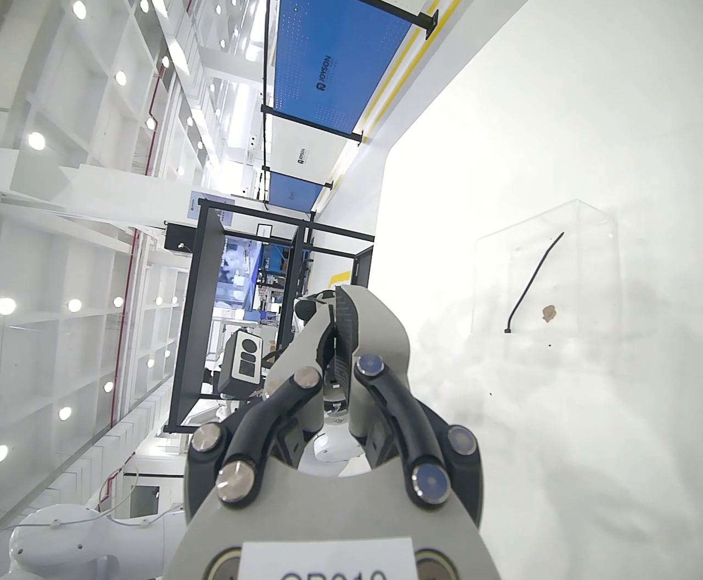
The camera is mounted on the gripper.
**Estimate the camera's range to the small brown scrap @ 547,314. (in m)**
0.22m.

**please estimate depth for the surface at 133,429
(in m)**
4.17m.

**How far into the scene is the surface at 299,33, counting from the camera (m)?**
1.71m.

